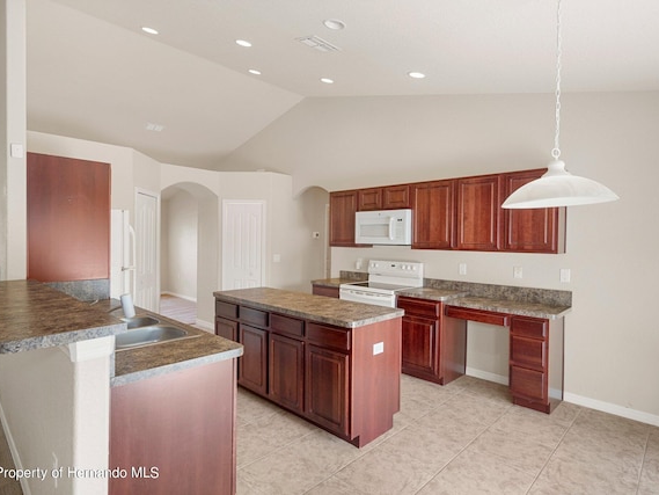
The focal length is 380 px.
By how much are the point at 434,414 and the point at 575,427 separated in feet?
3.62

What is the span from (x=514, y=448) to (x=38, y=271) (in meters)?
3.78

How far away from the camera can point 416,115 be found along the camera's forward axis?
476 cm

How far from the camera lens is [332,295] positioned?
5000 mm

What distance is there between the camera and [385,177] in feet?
16.8

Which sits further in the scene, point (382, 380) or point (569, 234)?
point (569, 234)

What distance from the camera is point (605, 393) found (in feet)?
11.6

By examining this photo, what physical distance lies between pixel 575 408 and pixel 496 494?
1.79m

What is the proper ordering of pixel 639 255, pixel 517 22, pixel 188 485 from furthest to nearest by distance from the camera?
1. pixel 639 255
2. pixel 517 22
3. pixel 188 485

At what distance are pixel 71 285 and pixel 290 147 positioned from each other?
13.6ft

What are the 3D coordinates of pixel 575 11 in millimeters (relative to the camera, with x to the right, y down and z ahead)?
(1299, -1253, 2078)

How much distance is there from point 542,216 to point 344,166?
9.26 feet

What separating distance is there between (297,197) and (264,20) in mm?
3578

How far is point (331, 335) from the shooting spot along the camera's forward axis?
276cm

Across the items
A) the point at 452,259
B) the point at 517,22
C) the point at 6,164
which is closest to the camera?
the point at 517,22

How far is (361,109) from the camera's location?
210 inches

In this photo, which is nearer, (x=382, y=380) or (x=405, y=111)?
(x=382, y=380)

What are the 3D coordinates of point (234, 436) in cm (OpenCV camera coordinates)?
(-48, 96, 193)

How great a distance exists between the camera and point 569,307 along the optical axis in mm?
3647

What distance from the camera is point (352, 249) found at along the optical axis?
5.58 metres

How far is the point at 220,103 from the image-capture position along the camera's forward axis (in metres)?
5.77

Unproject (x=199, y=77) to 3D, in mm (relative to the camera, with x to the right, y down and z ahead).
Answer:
(-1726, -2261, 5056)

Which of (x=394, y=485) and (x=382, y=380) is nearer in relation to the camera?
(x=394, y=485)
